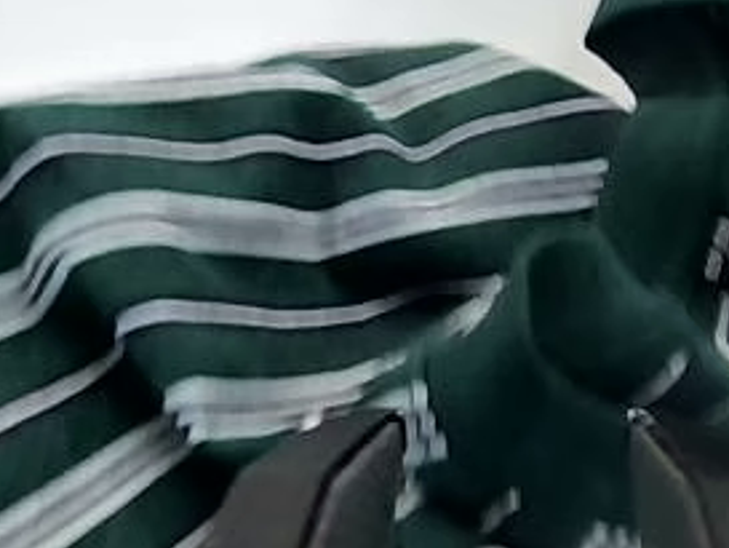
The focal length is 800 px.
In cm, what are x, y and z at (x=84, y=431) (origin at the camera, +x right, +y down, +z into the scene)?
(-4.9, 2.9, 15.2)

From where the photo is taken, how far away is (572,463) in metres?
0.123

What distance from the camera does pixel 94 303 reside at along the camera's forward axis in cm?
16.0

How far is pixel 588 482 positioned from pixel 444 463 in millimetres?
24

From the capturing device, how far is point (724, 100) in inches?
6.78

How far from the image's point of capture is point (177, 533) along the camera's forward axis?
0.450 ft

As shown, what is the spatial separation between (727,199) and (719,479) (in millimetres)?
114

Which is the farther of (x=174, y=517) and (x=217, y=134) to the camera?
(x=217, y=134)

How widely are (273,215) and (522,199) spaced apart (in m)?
0.056

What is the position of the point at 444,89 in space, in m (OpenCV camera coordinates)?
(0.021, -0.046, 0.209)

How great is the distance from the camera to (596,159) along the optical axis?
0.191 m

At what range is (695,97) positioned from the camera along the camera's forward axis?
0.175 m

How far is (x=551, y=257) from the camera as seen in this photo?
13.5cm

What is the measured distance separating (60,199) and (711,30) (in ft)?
0.464

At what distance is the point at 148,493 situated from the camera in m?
0.141

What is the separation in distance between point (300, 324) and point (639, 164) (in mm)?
82

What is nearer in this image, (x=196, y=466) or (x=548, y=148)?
(x=196, y=466)

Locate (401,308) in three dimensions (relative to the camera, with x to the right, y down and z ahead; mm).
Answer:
(8, 7, 170)

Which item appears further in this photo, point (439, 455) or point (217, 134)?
point (217, 134)

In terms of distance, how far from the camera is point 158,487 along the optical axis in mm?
141
